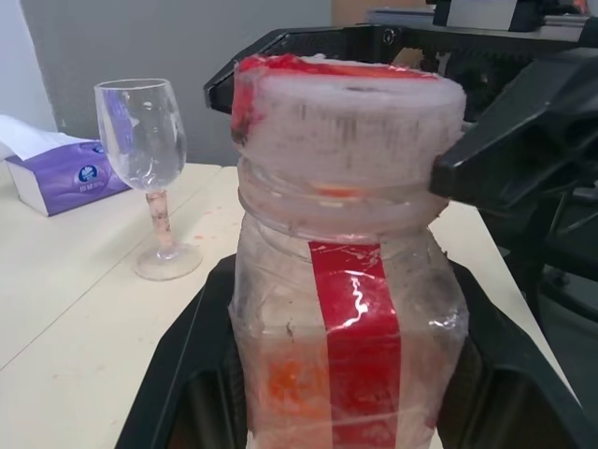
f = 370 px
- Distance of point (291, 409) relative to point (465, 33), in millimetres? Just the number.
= 117
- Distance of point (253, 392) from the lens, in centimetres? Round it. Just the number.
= 6
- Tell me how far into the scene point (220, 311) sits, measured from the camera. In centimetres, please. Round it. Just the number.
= 7
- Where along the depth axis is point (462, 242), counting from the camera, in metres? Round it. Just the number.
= 0.41
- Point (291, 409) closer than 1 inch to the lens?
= no
